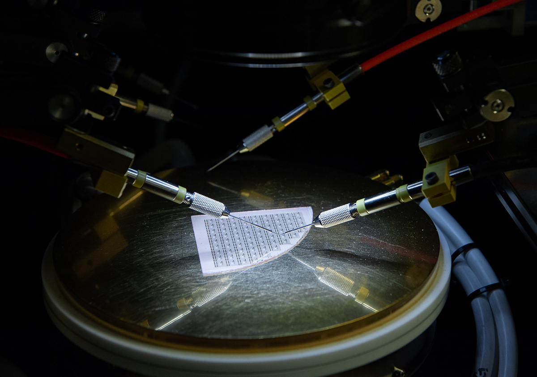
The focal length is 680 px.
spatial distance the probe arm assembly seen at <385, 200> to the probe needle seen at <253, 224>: 6.4 centimeters.
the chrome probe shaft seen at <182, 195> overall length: 6.4 centimeters.
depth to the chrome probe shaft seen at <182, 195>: 26.6 centimeters.
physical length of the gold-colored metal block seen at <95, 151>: 2.7 centimeters.
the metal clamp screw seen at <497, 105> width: 1.2 centimeters.
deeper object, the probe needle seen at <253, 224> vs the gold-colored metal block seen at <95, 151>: The probe needle.
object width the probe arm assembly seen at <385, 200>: 0.6 centimeters.
